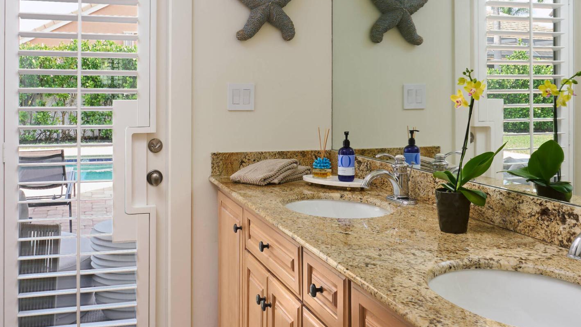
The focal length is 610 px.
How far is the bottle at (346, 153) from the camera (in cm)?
235.0
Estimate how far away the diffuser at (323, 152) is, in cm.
252.2
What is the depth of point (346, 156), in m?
2.318
